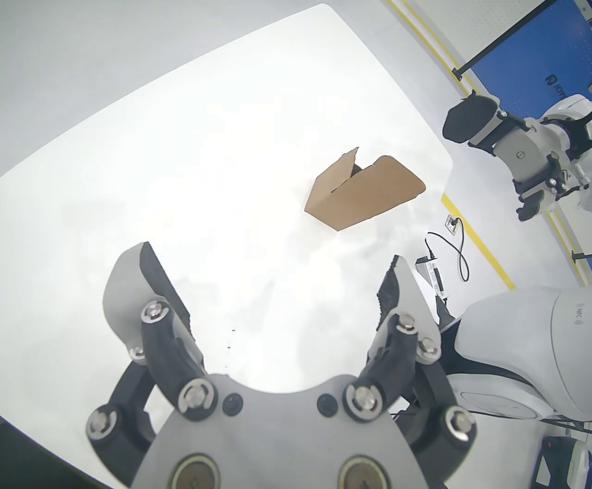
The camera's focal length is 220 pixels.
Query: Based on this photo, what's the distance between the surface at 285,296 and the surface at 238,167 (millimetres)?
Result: Just about 220 mm.
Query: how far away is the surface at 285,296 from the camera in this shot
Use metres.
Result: The camera is 0.350 m from the surface at 285,296.
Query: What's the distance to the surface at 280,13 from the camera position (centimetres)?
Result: Looks like 136.2 cm.
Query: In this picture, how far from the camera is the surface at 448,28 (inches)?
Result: The depth is 77.9 in.
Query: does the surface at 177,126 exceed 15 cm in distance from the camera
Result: Yes.
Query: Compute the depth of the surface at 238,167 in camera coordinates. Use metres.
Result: Roughly 0.358 m from the viewpoint.
